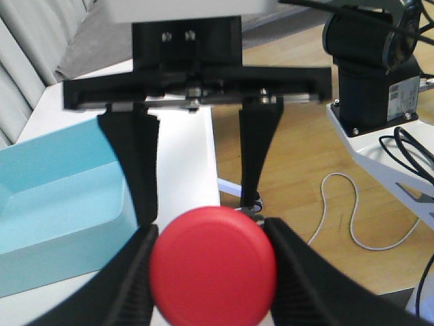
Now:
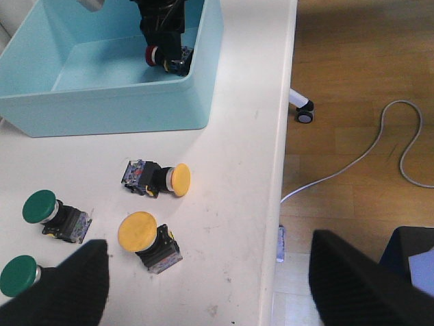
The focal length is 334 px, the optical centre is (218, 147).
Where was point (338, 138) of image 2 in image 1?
[290, 220]
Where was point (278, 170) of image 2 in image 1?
hidden
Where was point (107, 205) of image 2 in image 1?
out of view
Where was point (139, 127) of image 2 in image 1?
[80, 269]
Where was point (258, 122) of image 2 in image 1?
hidden
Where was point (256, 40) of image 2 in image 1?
[182, 159]
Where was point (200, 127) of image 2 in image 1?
hidden
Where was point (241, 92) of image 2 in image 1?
[177, 210]
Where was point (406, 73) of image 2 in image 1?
[329, 148]
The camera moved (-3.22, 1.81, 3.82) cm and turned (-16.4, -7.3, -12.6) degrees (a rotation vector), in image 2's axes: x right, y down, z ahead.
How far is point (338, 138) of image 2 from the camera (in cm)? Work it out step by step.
Match in image 1: (290, 220)
Lens distortion: small
Corrected for the turn = (290, 220) rotated by (16.4, 7.3, 12.6) degrees = (326, 143)
Shift in x = 326 - 338 = -12 px
Pixels from centre = 326 - 218 = 108 px
Depth = (focal length × move right - pixels from centre × move ahead) / shift = (334 × (-3.22) - 108 × 3.82) / (-12) = (-1075.48 - 412.56) / (-12) = -1488.04 / (-12) = 124.0 cm
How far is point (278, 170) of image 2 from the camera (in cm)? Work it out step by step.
Match in image 1: hidden, so can't triangulate
Depth by eye ≈ 38.9 cm
